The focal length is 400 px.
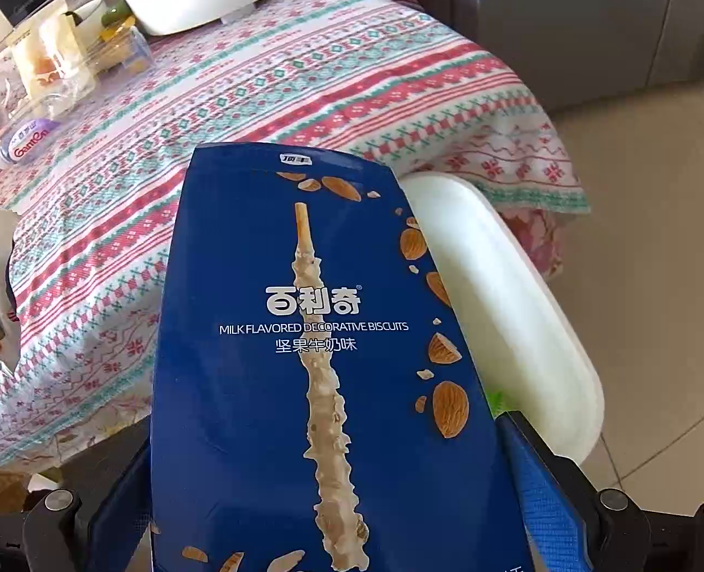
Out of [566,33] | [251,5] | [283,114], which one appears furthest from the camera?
[566,33]

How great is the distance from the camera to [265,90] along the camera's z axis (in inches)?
11.72

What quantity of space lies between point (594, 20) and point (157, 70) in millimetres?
596

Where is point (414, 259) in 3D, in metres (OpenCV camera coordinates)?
(0.018, -0.008, 0.118)

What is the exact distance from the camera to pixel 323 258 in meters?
0.108

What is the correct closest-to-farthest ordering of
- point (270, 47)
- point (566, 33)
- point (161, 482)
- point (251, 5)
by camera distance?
point (161, 482)
point (270, 47)
point (251, 5)
point (566, 33)

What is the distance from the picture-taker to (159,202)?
0.261m

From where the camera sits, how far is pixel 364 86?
0.900ft

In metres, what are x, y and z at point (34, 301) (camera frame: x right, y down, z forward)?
(-0.248, 0.011, 0.250)

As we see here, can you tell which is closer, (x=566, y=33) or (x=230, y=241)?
(x=230, y=241)

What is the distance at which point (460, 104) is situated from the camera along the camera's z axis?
0.813ft

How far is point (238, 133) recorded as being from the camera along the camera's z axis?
276 mm

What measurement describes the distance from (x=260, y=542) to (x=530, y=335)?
0.243 meters

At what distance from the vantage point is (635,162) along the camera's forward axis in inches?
21.98

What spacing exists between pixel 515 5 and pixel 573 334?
0.425m

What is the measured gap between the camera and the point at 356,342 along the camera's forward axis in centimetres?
9.3

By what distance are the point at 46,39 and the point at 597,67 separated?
80.2 centimetres

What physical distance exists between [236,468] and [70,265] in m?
0.270

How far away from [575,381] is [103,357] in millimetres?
318

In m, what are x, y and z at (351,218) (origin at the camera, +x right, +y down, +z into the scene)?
(0.000, -0.021, 0.123)

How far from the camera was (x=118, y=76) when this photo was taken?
14.92 inches

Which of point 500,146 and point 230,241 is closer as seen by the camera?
point 230,241

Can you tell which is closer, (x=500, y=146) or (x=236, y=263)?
(x=236, y=263)
